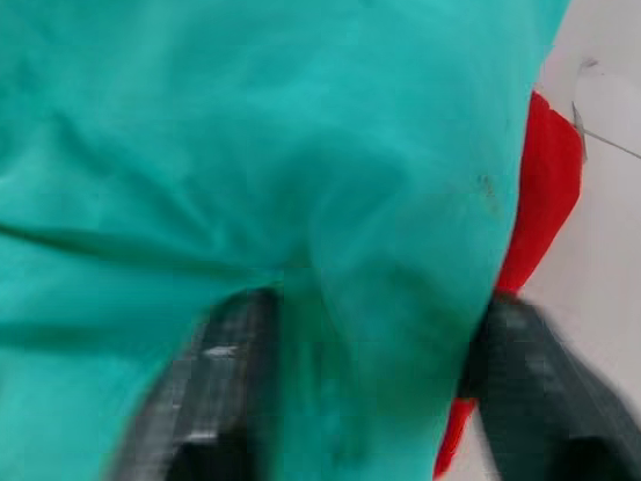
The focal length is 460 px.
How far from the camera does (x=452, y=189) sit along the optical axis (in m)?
0.08

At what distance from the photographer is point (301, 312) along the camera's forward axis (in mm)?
88

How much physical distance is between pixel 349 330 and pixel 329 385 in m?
0.01

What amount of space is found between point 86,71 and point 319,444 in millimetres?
90

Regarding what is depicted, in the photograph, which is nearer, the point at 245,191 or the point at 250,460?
the point at 250,460

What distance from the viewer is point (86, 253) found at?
3.82 inches

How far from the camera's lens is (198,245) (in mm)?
94

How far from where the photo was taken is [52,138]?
9.9cm

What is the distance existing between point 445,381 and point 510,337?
17 millimetres

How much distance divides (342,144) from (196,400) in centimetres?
4.8

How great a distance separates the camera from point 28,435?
0.295ft

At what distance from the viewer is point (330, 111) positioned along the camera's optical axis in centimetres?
8.1

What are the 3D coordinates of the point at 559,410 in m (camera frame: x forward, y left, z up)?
(0.064, -0.034, -0.025)

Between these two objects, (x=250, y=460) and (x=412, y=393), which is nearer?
(x=250, y=460)

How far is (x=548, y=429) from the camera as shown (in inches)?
2.58

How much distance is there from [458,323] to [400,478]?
35 millimetres

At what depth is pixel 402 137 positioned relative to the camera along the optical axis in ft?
0.26

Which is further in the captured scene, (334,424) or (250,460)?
(334,424)

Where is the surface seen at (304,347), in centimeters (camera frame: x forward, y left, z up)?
(8.8, 0.3, -2.1)

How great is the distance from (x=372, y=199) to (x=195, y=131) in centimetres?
3.8

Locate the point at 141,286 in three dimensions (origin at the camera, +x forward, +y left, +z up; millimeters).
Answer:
(96, 38, -10)
